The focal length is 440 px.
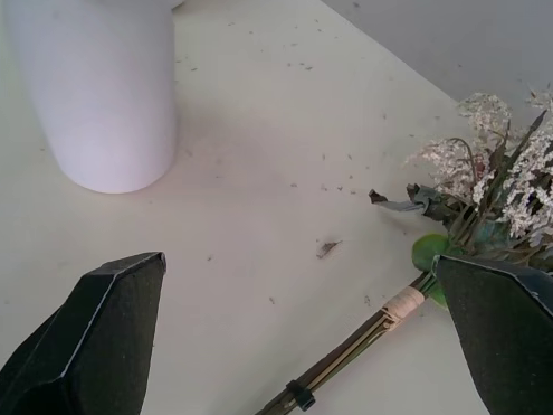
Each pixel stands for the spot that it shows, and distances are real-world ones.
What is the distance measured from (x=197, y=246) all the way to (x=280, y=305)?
0.199ft

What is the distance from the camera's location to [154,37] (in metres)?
0.201

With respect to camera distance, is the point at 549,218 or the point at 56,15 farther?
the point at 549,218

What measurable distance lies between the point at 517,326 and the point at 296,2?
414 mm

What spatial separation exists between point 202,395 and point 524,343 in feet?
0.584

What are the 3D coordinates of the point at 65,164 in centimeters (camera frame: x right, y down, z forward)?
(-12.4, -2.5, 25.6)

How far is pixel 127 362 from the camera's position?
7.5 cm

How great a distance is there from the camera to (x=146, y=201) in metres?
0.271

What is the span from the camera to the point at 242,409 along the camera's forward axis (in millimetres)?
217

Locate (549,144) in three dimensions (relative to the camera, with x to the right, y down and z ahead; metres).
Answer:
(0.156, -0.036, 0.255)

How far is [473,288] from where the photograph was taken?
9.0 centimetres

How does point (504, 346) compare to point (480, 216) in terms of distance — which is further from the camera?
point (480, 216)

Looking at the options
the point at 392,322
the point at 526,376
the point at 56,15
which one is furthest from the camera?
the point at 392,322

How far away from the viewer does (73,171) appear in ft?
0.841

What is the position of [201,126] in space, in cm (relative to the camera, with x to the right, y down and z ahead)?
(-5.3, -5.7, 31.5)

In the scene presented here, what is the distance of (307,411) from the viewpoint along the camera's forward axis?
222mm

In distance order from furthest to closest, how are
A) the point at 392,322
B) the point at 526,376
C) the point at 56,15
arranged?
1. the point at 392,322
2. the point at 56,15
3. the point at 526,376

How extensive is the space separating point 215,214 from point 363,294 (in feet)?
0.341

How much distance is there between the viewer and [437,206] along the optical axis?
0.887 feet

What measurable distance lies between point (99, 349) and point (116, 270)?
1.8 cm

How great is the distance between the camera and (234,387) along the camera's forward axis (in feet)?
0.727

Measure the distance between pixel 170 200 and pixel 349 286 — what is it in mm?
122

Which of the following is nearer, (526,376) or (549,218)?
(526,376)
